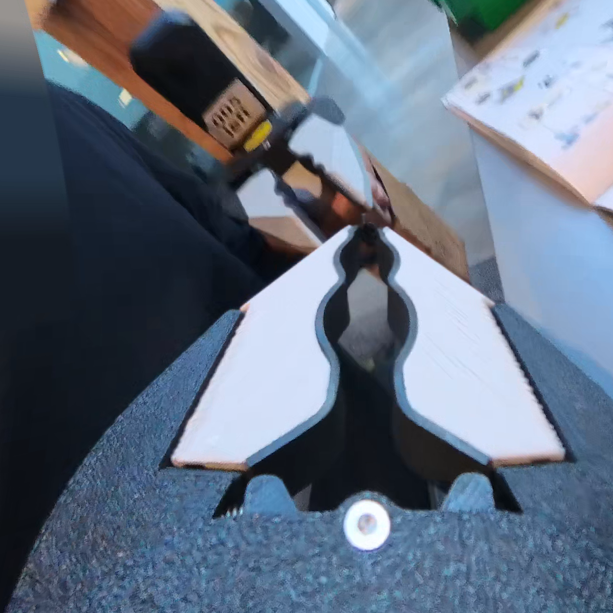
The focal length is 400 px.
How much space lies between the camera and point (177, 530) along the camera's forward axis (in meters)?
0.061

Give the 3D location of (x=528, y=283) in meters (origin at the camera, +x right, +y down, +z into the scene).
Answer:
(0.105, -0.011, 0.172)

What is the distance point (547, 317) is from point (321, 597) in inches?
5.96

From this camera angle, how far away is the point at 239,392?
3.12 inches

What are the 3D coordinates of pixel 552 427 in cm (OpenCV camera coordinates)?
(4.3, 2.1, 6.5)

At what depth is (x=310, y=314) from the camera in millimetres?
95

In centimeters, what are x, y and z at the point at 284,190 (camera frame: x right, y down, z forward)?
(-1.1, -6.5, 21.6)

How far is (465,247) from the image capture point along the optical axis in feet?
3.724

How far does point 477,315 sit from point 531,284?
4.09 inches

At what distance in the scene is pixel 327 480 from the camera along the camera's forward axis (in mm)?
273

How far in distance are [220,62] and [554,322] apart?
0.782 feet

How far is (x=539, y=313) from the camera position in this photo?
161 millimetres

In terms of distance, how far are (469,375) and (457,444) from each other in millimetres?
16

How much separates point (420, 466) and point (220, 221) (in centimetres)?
35.6

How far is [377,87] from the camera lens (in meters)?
2.379

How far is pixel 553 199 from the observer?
179 mm

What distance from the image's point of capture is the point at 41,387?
220 millimetres

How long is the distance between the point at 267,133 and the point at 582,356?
224 millimetres
